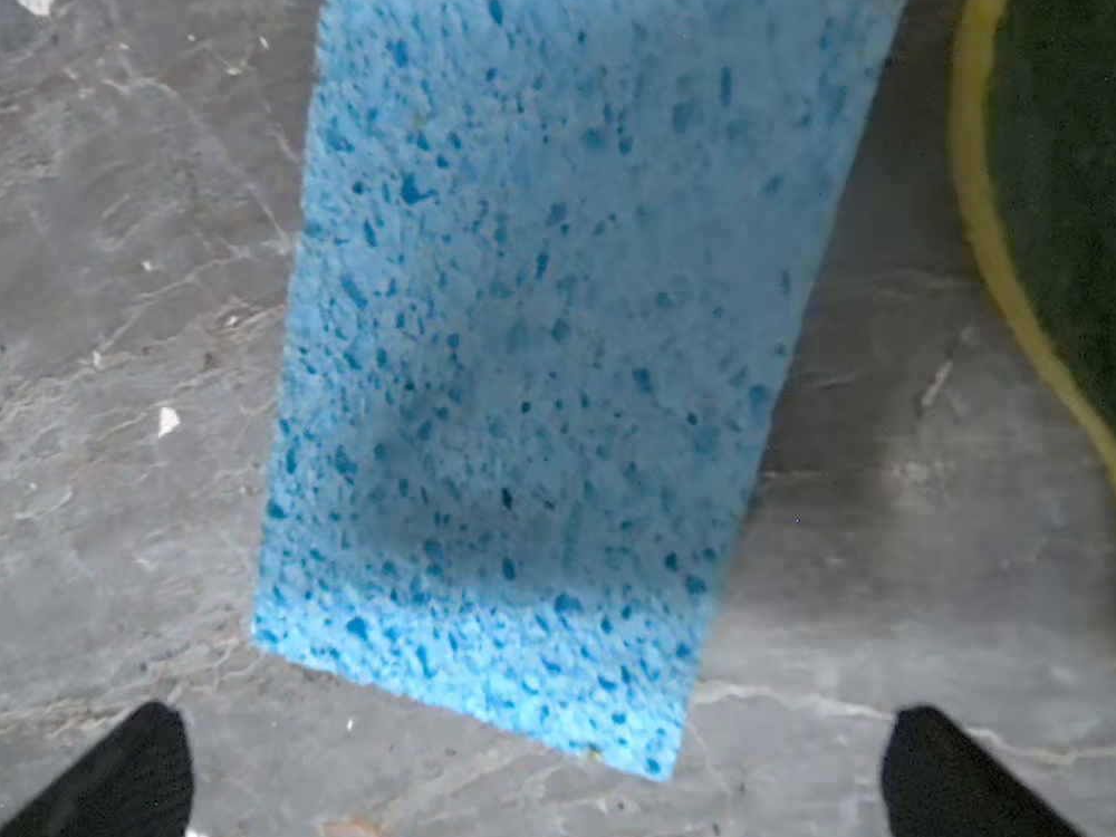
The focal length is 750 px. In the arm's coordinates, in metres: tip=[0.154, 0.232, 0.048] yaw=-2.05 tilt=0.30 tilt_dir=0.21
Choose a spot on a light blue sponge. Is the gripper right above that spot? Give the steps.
Light blue sponge: pixel (560, 313)
Spot straight below the gripper: (567, 602)
Gap right in the image ≈ -0.002 m
Gap up in the image ≈ 0.044 m
Image right, in the arm's axes = (cos(yaw), sin(yaw)) = (cos(-2.05), sin(-2.05)) = (-0.461, -0.887)
Image up, in the arm's axes = (-sin(yaw), cos(yaw)) = (0.887, -0.461)
Move = gap right × image right + gap up × image up = -0.002 × (-0.461, -0.887) + 0.044 × (0.887, -0.461) = (0.040, -0.019) m
Target = tip + move = (0.154, 0.232) + (0.040, -0.019) = (0.194, 0.213) m
Length of the move = √(0.040² + (-0.019)²) = 0.044 m
Lined up (within 0.02 m)? 0.044 ≥ 0.02, so no
